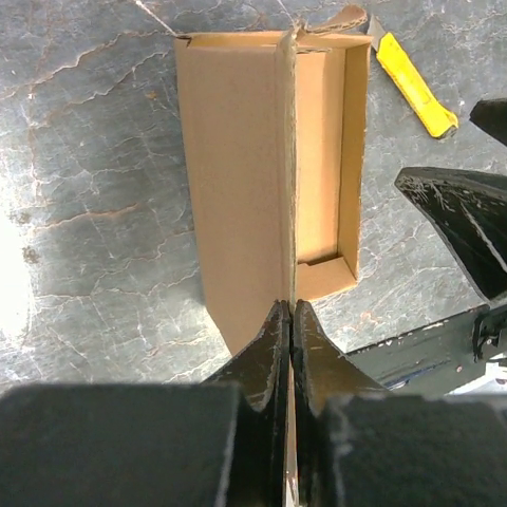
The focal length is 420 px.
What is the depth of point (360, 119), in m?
0.316
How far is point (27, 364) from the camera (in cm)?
28.8
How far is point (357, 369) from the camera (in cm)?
8.4
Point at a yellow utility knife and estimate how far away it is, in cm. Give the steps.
Position in the image: (440, 121)
Edges: (397, 87), (418, 70)
Size in the image = sqrt((418 - 397)^2 + (87 - 70)^2) = 27 px
Actual size: about 2.4 cm
Depth = focal length * actual size / size in the image = 420 * 2.4 / 27 = 37.3 cm
